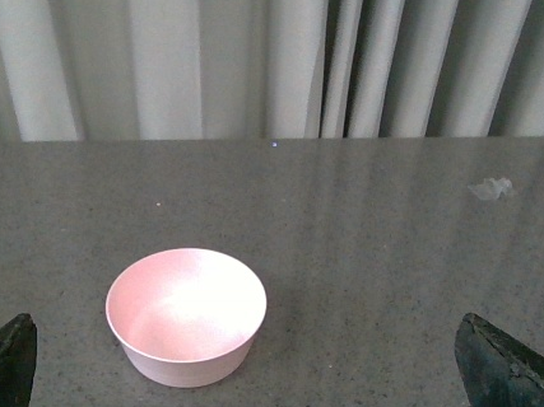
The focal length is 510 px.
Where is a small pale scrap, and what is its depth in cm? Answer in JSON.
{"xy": [492, 188], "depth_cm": 61.2}
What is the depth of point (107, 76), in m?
0.706
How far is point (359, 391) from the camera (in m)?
0.366
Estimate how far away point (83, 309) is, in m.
0.441
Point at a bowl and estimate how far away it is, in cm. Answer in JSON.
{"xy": [186, 317], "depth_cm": 43.0}
